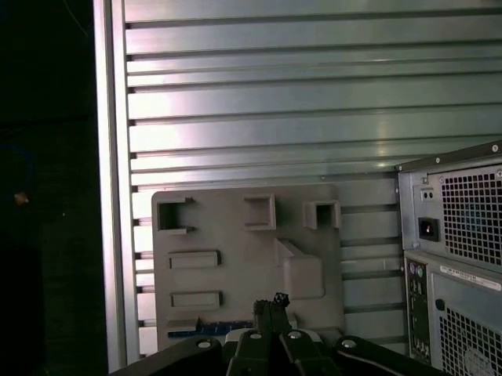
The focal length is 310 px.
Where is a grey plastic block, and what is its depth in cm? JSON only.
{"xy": [196, 258], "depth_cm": 35.1}
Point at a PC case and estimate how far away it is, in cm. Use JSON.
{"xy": [453, 297], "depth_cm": 27.8}
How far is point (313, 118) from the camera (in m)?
0.375
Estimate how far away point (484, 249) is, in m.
0.256
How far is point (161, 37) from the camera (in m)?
0.376
